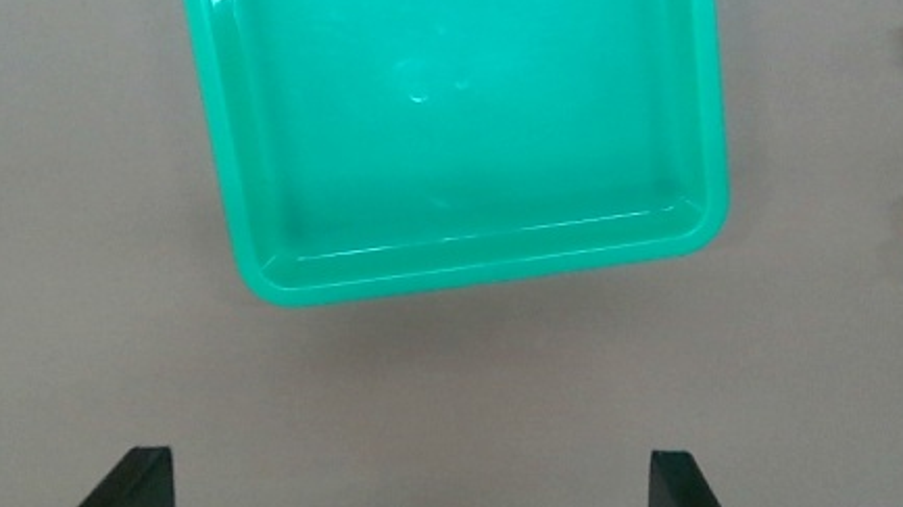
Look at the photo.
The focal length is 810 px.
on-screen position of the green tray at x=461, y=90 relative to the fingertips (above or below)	Above.
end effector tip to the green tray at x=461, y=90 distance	40 cm.
